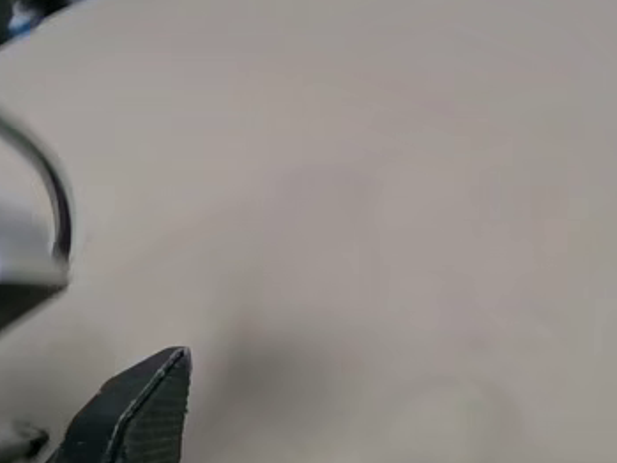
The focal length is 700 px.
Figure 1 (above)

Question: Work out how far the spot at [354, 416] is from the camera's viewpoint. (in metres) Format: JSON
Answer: {"result_m": 0.227}

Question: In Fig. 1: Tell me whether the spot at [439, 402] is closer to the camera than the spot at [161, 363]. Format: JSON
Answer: {"result": false}

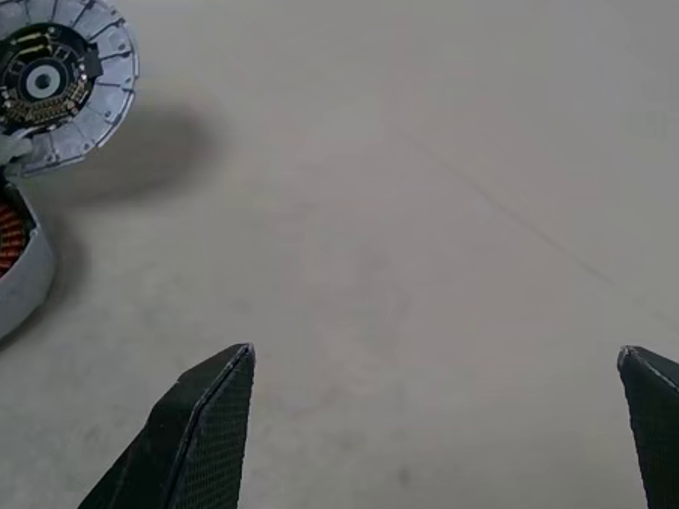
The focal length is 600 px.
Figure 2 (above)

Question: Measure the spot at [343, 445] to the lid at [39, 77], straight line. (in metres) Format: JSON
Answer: {"result_m": 0.170}

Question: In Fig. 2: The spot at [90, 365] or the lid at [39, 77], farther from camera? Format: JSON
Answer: {"result": "lid at [39, 77]"}

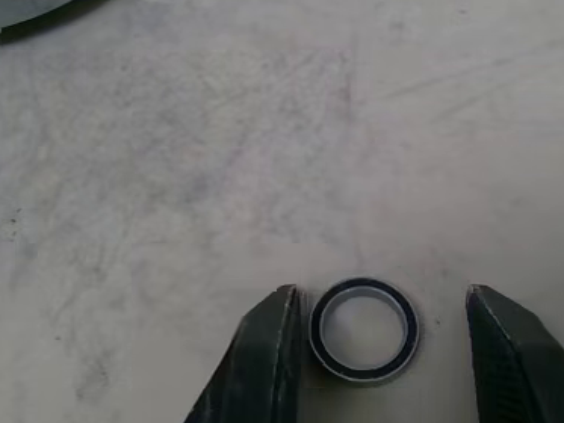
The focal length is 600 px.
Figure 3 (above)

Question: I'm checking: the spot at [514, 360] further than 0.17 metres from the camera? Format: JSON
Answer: {"result": false}

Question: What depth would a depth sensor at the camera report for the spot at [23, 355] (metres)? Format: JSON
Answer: {"result_m": 0.111}

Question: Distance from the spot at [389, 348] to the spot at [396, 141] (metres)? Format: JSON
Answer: {"result_m": 0.044}

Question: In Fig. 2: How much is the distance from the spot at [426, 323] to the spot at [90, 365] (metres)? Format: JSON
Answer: {"result_m": 0.114}

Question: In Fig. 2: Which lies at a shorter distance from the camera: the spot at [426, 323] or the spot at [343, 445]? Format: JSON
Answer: {"result": "spot at [343, 445]"}

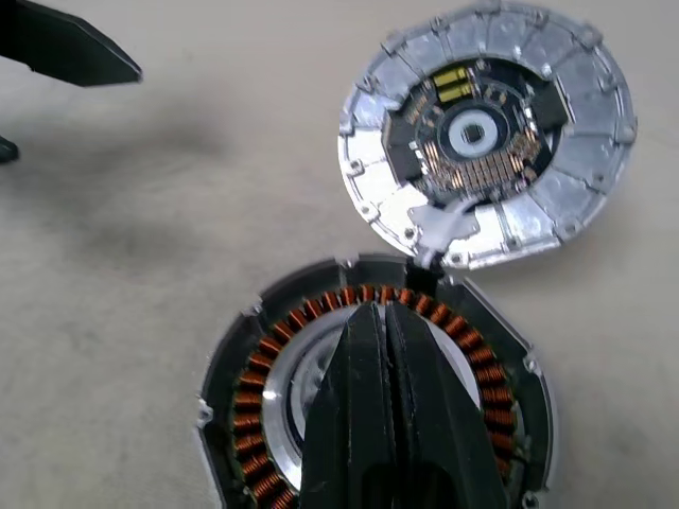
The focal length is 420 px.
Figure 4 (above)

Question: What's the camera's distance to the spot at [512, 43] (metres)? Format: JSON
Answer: {"result_m": 0.125}

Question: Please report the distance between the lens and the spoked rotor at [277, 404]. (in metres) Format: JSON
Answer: {"result_m": 0.106}

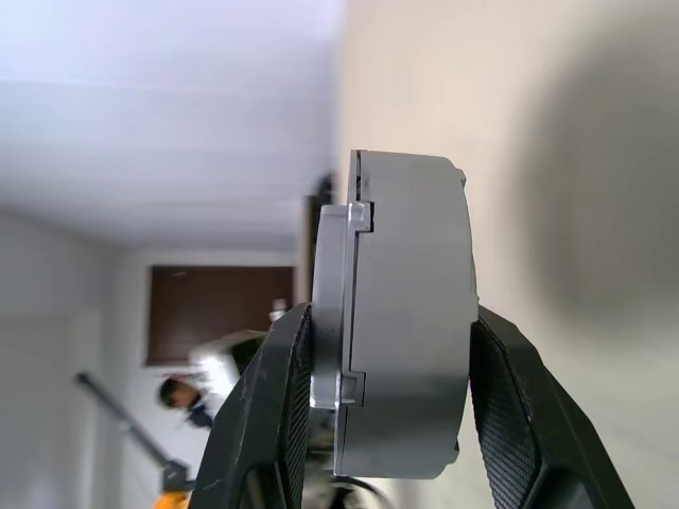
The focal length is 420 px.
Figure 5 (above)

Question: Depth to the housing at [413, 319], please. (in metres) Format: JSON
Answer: {"result_m": 0.080}

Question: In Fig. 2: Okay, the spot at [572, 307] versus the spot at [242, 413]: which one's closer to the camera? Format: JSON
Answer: {"result": "spot at [242, 413]"}

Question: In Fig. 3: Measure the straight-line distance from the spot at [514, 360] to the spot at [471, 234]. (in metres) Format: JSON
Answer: {"result_m": 0.039}

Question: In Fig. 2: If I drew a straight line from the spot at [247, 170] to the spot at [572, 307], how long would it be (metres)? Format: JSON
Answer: {"result_m": 0.149}

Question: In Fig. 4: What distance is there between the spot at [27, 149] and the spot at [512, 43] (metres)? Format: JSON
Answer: {"result_m": 0.241}

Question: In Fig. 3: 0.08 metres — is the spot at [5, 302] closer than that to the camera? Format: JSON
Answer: {"result": false}

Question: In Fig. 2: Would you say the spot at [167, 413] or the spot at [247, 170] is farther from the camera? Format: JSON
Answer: {"result": "spot at [247, 170]"}

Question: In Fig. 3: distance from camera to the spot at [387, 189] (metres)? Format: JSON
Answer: {"result_m": 0.119}

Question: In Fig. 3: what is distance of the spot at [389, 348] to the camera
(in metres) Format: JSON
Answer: {"result_m": 0.103}

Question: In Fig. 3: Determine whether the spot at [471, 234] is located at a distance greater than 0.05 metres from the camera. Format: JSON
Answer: {"result": true}

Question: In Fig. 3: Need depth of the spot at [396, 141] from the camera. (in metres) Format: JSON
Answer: {"result_m": 0.124}

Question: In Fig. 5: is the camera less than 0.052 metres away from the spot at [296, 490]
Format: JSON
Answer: {"result": false}

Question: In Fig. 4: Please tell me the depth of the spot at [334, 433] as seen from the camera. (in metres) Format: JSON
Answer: {"result_m": 0.063}

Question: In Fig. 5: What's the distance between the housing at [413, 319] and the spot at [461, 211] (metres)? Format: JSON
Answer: {"result_m": 0.026}

